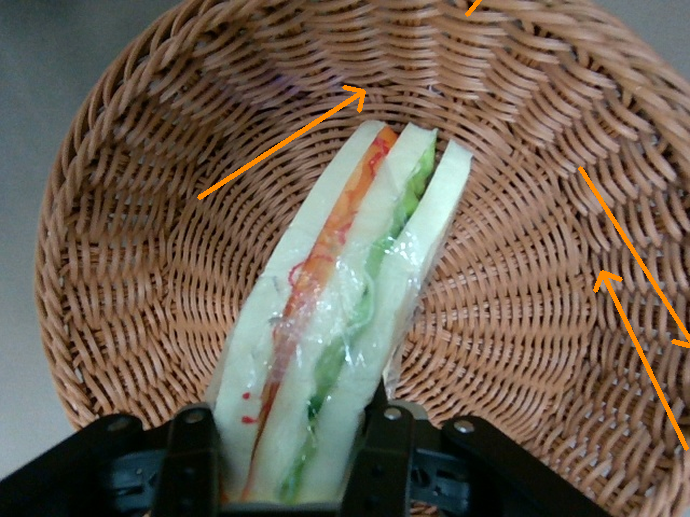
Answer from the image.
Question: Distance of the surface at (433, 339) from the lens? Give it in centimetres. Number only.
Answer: 21.4

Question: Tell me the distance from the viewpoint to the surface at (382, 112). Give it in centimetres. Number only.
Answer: 19.3

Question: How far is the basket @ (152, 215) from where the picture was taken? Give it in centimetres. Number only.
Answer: 21.2

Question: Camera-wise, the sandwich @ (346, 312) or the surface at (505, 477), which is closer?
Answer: surface at (505, 477)

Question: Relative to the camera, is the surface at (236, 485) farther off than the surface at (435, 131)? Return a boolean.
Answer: false

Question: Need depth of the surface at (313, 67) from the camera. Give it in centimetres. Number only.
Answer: 18.1

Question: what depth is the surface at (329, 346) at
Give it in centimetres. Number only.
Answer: 13.0

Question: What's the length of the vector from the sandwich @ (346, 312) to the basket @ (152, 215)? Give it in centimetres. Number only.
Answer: 13.2

